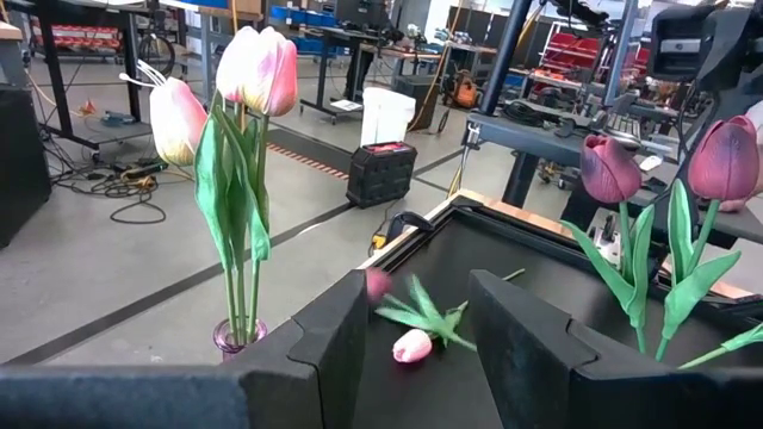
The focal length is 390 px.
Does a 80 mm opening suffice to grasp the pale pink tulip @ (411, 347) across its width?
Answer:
yep
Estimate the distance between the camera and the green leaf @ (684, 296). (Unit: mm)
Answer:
257 mm
